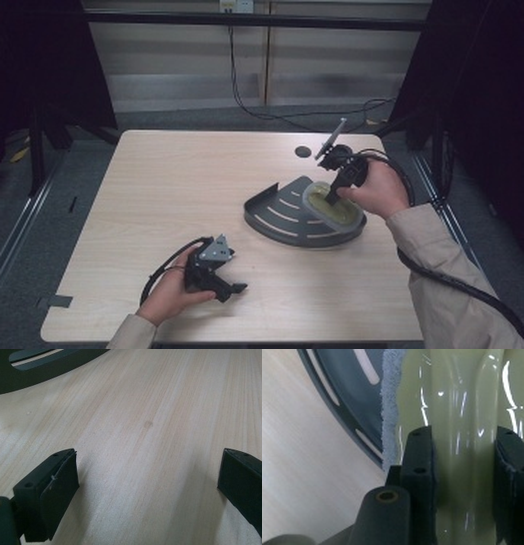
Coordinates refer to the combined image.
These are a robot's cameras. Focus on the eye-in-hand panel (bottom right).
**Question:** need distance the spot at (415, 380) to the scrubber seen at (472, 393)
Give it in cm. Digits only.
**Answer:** 2.3

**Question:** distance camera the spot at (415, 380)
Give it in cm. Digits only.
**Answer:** 9.8

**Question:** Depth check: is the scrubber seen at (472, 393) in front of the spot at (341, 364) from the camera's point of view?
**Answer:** Yes.

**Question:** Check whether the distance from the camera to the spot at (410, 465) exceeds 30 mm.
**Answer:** Yes.

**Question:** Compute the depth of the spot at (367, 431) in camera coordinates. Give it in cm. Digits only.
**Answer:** 23.3

